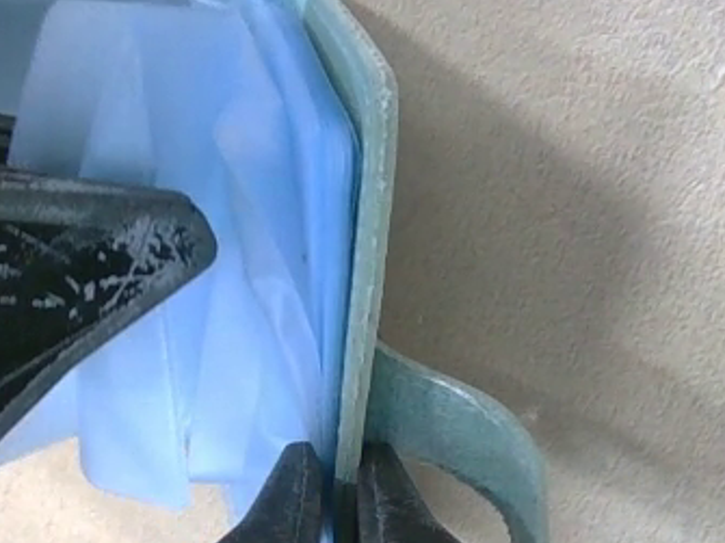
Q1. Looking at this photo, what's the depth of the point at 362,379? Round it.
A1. Roughly 12 centimetres

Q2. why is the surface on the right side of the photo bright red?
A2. it isn't red, the surface on the right is a plain beige or tan color.

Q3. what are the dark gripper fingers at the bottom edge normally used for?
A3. they're used for grasping and holding things.

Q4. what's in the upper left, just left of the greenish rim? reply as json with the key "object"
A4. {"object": "thin translucent blue plastic sheets"}

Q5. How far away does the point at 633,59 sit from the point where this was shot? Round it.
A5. Roughly 14 centimetres

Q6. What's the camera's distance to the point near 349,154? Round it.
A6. Roughly 12 centimetres

